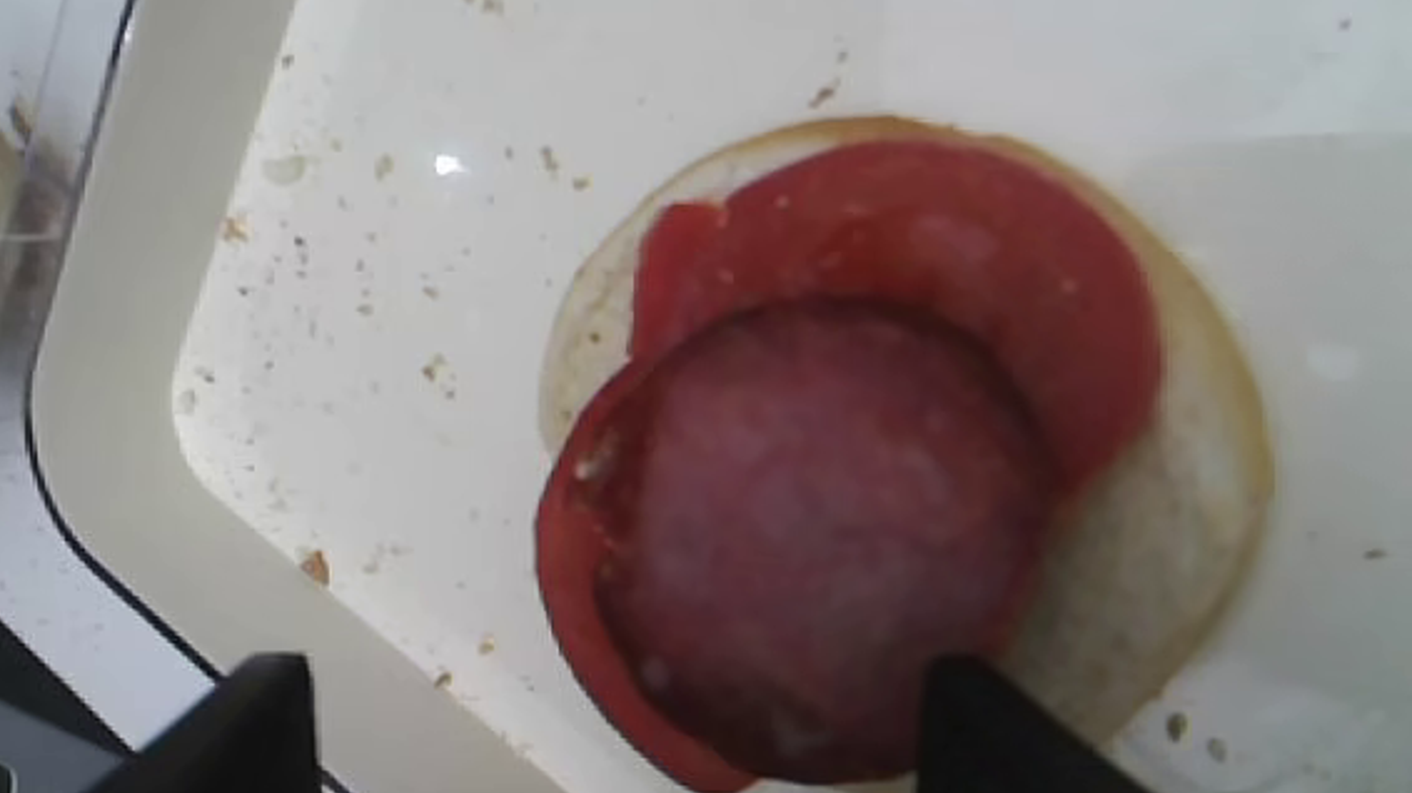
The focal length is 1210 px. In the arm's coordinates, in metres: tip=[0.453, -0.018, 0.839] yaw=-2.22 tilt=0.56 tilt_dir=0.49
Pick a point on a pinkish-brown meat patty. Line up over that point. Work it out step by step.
Pinkish-brown meat patty: pixel (826, 527)
Going straight down, the gripper lands at: (741, 658)
Gap right in the picture ≈ 0.010 m
Gap up in the picture ≈ 0.018 m
Picture right, in the arm's axes = (cos(yaw), sin(yaw)) = (cos(-2.22), sin(-2.22)) = (-0.605, -0.797)
Picture up, in the arm's axes = (-sin(yaw), cos(yaw)) = (0.797, -0.605)
Move = gap right × picture right + gap up × picture up = 0.010 × (-0.605, -0.797) + 0.018 × (0.797, -0.605) = (0.008, -0.019) m
Target = tip + move = (0.453, -0.018) + (0.008, -0.019) = (0.461, -0.037) m
Distance to move = √(0.008² + (-0.019)²) = 0.021 m
Lined up before the move (within 0.02 m)? 0.021 ≥ 0.02, so no
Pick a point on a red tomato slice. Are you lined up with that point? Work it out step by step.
Red tomato slice: pixel (989, 250)
Going straight down, the gripper lands at: (741, 658)
Gap right in the picture ≈ 0.024 m
Gap up in the picture ≈ 0.048 m
Picture right, in the arm's axes = (cos(yaw), sin(yaw)) = (cos(-2.22), sin(-2.22)) = (-0.605, -0.797)
Picture up, in the arm's axes = (-sin(yaw), cos(yaw)) = (0.797, -0.605)
Move = gap right × picture right + gap up × picture up = 0.024 × (-0.605, -0.797) + 0.048 × (0.797, -0.605) = (0.024, -0.048) m
Target = tip + move = (0.453, -0.018) + (0.024, -0.048) = (0.477, -0.066) m
Distance to move = √(0.024² + (-0.048)²) = 0.054 m
Lined up (within 0.02 m)? 0.054 ≥ 0.02, so no
